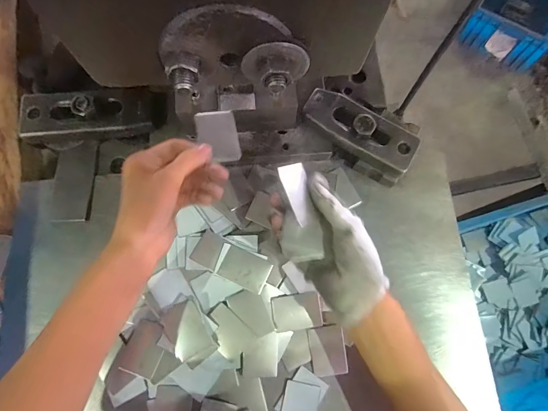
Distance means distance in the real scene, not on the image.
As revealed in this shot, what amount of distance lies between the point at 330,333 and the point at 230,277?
0.12 m

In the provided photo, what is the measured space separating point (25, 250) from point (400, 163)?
41.2 centimetres

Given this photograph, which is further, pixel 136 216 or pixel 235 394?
pixel 235 394

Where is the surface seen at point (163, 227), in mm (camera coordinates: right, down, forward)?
(-88, 18, 274)

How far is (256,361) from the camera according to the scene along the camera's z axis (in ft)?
1.10

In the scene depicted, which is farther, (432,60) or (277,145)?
(432,60)

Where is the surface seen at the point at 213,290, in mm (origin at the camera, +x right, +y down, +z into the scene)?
(-61, 87, 346)

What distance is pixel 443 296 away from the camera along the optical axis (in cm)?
36.3

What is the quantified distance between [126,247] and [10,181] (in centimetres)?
24.4

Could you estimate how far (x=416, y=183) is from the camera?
0.39m

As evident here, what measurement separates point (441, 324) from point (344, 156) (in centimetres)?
21.4

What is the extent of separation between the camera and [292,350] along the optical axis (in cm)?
34.3

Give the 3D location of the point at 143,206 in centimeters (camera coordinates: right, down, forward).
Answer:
(-9.9, 0.1, 26.1)

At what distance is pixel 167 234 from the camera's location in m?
0.28

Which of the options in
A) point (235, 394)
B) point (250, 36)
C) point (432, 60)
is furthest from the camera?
point (432, 60)

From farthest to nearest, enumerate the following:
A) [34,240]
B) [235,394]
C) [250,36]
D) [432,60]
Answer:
[432,60], [34,240], [235,394], [250,36]

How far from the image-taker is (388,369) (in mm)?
269

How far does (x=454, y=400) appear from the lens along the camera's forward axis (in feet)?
0.84

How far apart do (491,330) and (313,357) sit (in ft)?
1.34

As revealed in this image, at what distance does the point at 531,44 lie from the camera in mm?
1197

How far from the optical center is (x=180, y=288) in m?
0.35

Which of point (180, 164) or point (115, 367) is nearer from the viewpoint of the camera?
point (180, 164)

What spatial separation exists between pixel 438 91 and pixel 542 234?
36.54 inches
